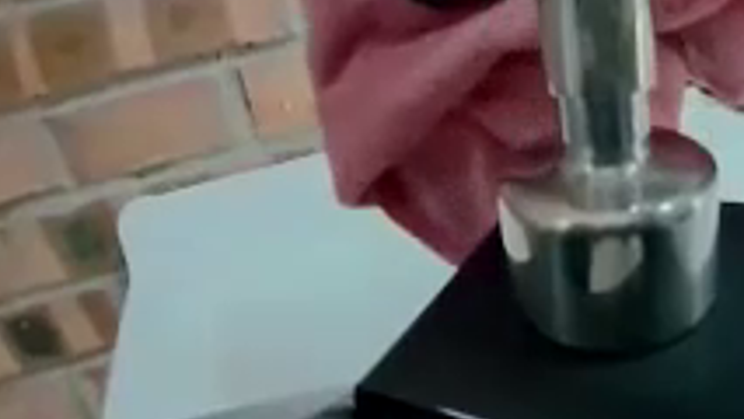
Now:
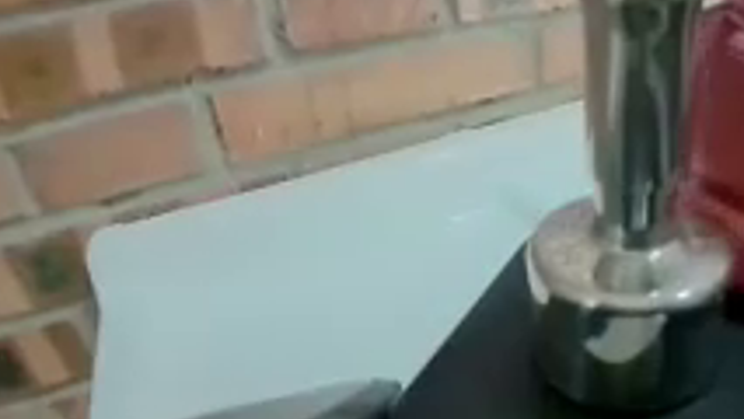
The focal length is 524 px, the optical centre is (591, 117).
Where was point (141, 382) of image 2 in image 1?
[161, 358]
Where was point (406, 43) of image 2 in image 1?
hidden
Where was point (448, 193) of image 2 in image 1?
hidden
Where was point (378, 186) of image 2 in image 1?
hidden
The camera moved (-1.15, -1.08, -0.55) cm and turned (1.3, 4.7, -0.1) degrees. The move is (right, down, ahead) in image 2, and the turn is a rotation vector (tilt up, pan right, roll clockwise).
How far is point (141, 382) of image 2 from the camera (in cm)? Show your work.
Same point in image 1: (161, 358)
Lens distortion: too large to triangulate
Depth by eye ≈ 20.3 cm
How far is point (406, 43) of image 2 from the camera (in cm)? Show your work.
Same point in image 1: hidden, so can't triangulate
Depth by eye ≈ 36.6 cm
